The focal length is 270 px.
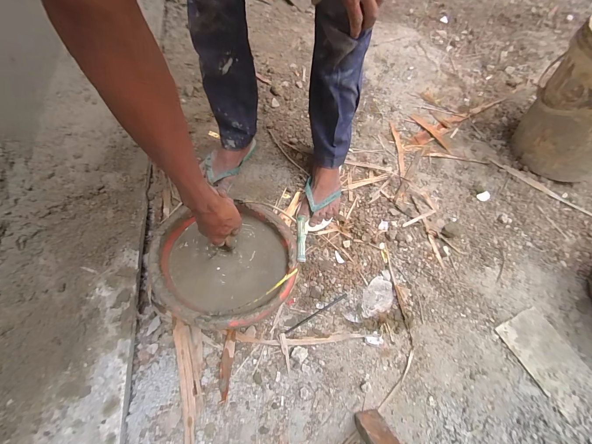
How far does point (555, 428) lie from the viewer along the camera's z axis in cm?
61.3

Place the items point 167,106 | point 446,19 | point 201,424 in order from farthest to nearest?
point 446,19
point 201,424
point 167,106

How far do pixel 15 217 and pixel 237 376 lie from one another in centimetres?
66.3

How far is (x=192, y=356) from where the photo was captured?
62.2cm

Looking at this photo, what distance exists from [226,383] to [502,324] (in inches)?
28.56

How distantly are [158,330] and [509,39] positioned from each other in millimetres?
1714

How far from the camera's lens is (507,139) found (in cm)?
94.7

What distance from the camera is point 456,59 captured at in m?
1.08

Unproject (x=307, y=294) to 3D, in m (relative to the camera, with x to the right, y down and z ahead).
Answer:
(0.032, 0.196, 0.725)

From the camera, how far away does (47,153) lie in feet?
2.45

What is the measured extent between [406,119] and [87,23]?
3.117ft

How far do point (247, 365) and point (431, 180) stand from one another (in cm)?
77.4

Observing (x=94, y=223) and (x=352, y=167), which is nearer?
(x=94, y=223)

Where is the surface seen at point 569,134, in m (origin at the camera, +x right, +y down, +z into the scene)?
(0.771, -0.247, 0.754)

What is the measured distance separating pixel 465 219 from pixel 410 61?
65.1 cm

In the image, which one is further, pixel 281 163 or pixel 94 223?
pixel 281 163

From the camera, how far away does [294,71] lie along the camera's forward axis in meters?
1.03

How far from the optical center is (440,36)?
112.8 centimetres

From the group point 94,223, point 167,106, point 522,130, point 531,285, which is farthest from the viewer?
point 522,130

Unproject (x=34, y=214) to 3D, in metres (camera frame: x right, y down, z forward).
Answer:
(-0.650, -0.018, 0.664)

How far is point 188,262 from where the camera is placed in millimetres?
583

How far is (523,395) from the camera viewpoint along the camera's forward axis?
648mm

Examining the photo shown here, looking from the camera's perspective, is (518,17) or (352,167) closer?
(352,167)
